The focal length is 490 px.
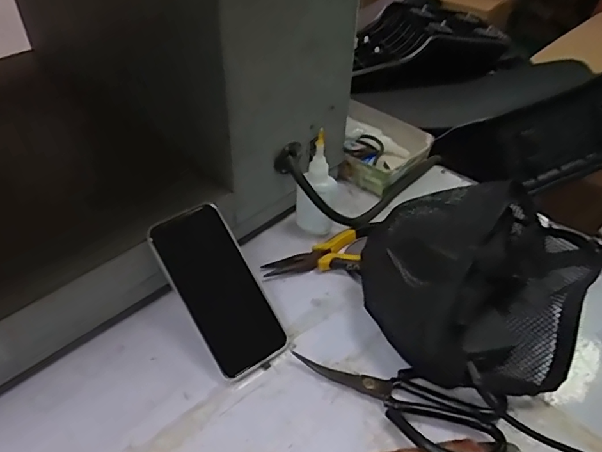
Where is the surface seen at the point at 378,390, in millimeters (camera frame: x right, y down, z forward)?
(69, 147, 442)

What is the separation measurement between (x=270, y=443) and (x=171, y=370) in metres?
0.117

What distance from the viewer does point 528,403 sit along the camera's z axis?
1.456ft

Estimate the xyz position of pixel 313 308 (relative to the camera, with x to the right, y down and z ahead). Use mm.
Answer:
(13, 88, 522)

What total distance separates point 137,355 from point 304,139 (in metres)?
0.293

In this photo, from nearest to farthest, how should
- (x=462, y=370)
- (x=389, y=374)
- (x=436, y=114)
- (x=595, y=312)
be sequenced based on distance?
(x=462, y=370) < (x=389, y=374) < (x=595, y=312) < (x=436, y=114)

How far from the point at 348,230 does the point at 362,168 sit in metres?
0.103

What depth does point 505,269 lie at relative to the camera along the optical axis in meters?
0.467

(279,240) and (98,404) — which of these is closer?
(98,404)

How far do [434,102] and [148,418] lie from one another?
1.083m

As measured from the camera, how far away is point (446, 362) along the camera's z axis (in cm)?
41.9

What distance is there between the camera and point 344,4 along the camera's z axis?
0.511 m

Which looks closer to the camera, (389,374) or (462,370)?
(462,370)

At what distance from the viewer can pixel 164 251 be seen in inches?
17.96

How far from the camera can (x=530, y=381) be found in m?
0.436

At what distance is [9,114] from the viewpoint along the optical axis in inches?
31.14

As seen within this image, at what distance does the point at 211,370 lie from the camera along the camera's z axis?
455mm

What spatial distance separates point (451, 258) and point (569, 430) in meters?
0.178

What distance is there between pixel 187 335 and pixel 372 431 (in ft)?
0.643

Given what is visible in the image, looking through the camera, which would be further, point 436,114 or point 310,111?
point 436,114

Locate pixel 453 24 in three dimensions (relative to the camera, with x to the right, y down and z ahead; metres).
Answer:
(0.364, -0.482, 1.213)

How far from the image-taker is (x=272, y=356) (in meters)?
0.475

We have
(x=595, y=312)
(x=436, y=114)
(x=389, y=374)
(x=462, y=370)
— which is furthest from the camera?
(x=436, y=114)
